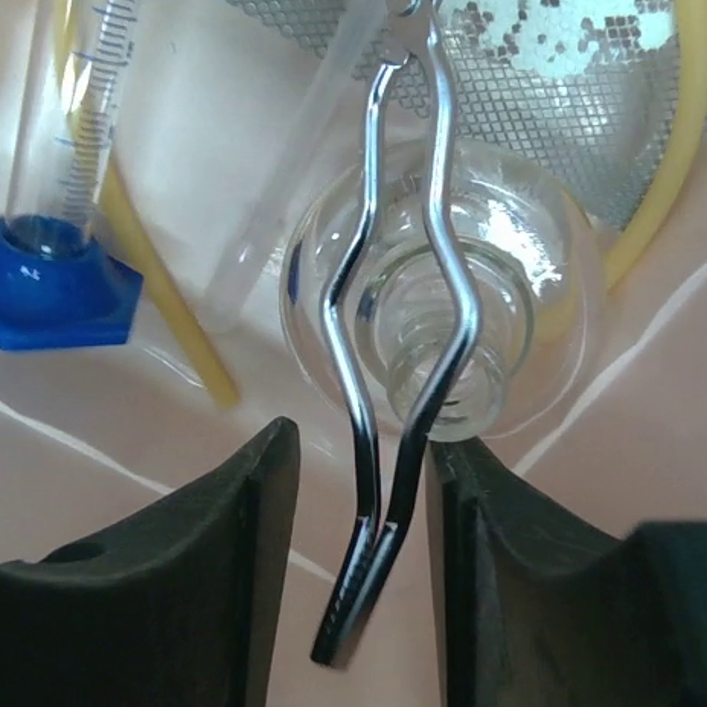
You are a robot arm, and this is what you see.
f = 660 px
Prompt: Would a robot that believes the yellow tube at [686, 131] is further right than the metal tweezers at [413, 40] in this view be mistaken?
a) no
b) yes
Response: a

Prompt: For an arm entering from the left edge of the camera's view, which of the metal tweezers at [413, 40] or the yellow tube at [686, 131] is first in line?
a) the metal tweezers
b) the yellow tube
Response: a

